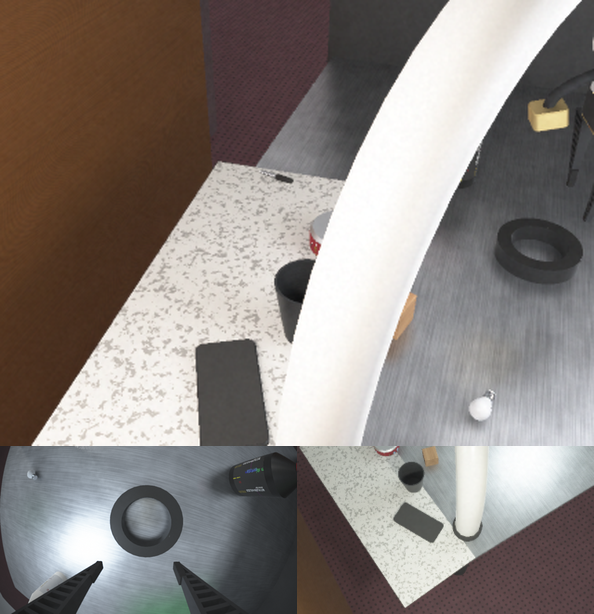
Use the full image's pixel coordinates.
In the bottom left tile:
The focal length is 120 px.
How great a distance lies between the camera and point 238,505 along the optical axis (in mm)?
197

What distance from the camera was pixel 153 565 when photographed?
225mm

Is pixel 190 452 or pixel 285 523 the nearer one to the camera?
pixel 190 452

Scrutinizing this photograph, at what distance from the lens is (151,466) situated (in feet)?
0.60

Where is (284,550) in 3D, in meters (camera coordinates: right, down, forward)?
(0.462, 0.070, 0.223)

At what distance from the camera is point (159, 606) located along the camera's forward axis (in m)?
0.25

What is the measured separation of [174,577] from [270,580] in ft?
1.29

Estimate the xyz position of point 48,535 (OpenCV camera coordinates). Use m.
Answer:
(-0.229, 0.012, 0.214)

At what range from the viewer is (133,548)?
0.19 meters

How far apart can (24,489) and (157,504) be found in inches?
13.41

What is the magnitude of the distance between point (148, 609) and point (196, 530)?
21.8 centimetres

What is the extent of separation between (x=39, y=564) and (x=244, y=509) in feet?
1.72

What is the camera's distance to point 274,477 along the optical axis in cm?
8.3

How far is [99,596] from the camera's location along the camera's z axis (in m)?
0.25

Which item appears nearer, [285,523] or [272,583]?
[285,523]

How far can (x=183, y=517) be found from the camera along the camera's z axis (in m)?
0.20

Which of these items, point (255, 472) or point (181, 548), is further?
point (181, 548)
